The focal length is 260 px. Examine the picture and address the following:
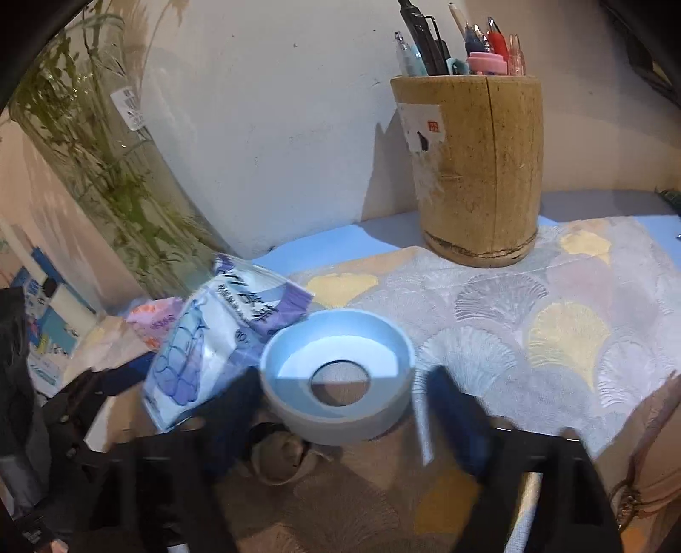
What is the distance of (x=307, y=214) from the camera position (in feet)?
0.763

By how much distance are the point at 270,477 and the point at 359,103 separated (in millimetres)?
247

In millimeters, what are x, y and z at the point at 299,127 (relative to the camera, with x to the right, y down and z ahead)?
(-34, -137, 171)

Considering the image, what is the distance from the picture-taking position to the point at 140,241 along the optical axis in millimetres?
172

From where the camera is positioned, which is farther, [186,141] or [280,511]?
[186,141]

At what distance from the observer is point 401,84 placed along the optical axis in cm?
10.2

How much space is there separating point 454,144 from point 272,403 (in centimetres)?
14.8

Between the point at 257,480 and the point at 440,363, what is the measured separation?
111mm

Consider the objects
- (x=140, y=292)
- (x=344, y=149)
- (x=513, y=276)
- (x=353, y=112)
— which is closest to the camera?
(x=513, y=276)

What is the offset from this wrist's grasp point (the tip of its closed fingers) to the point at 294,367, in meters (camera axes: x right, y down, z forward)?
(-0.026, -0.003, 0.001)

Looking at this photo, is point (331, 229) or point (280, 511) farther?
point (331, 229)

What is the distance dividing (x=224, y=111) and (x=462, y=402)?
0.803 ft

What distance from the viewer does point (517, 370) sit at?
103 mm

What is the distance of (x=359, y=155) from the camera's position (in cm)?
19.0

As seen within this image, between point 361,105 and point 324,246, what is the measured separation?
0.126m

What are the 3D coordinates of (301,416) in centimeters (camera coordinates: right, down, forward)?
(-1.6, 4.3, 9.2)

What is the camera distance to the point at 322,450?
4.39 inches

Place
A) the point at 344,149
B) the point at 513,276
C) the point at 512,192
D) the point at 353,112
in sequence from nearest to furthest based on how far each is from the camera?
the point at 512,192
the point at 513,276
the point at 353,112
the point at 344,149

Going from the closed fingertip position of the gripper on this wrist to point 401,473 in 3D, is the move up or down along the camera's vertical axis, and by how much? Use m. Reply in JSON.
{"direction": "down", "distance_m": 0.038}

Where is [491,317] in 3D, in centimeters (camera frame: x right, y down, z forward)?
(7.9, 0.8, 12.4)

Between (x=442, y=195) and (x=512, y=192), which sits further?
(x=442, y=195)

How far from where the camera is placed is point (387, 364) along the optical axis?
0.125m

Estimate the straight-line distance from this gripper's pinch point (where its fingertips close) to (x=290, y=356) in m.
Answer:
0.029

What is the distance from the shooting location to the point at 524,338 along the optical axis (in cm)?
11.0

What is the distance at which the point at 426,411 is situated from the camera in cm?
10.9

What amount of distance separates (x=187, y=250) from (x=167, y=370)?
114 millimetres

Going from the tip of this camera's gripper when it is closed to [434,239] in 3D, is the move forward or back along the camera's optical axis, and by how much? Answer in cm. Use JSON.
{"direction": "forward", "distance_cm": 4.2}
